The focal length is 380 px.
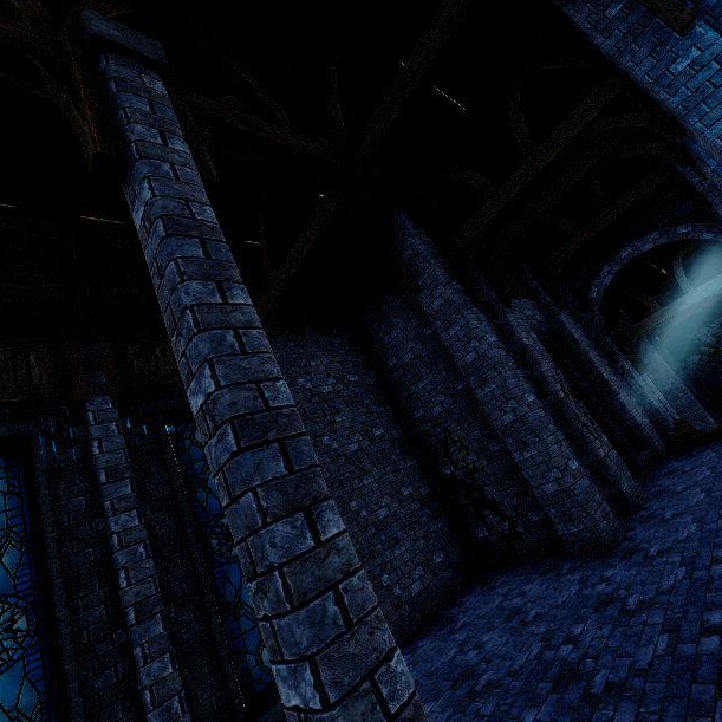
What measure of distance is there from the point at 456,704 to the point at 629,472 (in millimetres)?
6702

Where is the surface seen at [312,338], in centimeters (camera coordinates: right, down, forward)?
(-128, -59, 992)

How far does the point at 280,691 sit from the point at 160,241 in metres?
2.81

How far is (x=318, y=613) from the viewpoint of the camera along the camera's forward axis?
1827 mm

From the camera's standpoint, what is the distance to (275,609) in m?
1.88

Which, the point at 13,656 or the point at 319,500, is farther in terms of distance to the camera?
the point at 13,656

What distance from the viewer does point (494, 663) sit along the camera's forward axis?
16.1ft

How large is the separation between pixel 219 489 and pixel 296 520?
22.0 inches

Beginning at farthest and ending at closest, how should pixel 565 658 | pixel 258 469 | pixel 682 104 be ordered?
1. pixel 682 104
2. pixel 565 658
3. pixel 258 469

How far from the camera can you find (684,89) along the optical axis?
5.42 metres

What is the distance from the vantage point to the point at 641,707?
3194mm

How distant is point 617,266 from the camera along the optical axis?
1353cm

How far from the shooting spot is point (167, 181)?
9.55 feet

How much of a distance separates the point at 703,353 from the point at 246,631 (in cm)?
2369

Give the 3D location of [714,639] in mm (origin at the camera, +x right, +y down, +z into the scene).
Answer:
(3306, 2612, 3513)

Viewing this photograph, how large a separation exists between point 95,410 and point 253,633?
14.4 feet

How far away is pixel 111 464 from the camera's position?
228 inches

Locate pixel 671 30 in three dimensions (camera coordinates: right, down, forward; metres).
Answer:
(4.51, -4.80, 5.47)

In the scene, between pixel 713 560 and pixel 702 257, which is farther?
pixel 702 257

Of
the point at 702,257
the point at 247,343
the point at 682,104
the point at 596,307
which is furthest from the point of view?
the point at 702,257

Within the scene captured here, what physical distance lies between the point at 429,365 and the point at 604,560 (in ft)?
16.6

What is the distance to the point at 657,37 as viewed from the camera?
5583 millimetres

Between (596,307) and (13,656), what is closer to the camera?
(13,656)
